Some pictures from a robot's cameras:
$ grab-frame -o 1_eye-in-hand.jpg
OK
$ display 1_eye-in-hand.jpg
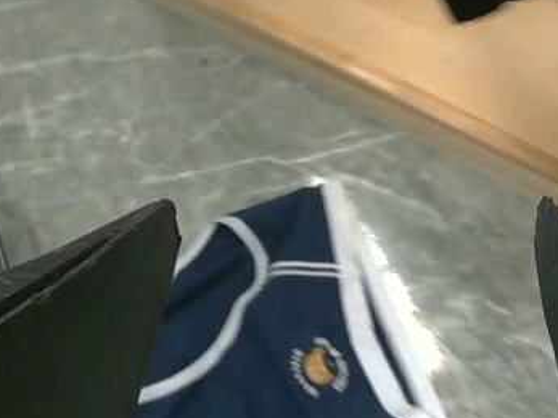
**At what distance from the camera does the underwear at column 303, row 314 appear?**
18.3 in.

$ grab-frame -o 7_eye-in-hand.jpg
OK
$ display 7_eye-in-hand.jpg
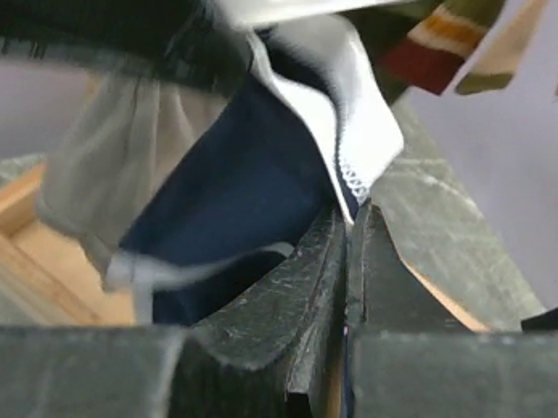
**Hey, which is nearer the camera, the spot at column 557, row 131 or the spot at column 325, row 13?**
The spot at column 325, row 13.

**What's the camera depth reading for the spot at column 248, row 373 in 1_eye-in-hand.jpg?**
18.1 in.

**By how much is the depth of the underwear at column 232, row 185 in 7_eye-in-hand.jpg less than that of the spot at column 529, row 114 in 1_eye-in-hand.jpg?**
13.6 in.

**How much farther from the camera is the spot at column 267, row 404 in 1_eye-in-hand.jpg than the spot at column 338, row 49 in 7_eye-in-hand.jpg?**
12.2 in.

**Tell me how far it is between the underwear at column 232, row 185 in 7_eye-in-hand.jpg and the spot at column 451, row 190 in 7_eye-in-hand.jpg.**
25.4 in.

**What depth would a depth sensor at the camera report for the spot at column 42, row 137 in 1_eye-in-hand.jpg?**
22.9 in.

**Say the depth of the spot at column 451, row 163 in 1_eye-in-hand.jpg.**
19.7 in.

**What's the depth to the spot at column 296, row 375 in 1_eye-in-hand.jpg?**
17.6 in.

